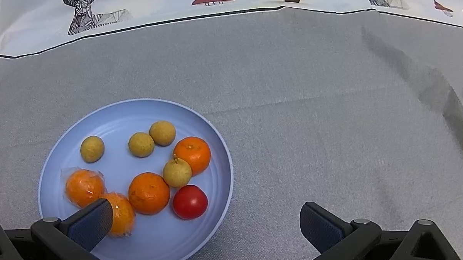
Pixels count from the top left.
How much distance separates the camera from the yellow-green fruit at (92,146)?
29.4 cm
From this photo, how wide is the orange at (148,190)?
3.7 cm
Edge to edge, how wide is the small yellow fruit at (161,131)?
2.6 cm
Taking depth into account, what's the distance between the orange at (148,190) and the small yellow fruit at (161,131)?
7.4 cm
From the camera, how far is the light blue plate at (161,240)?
25.0 cm
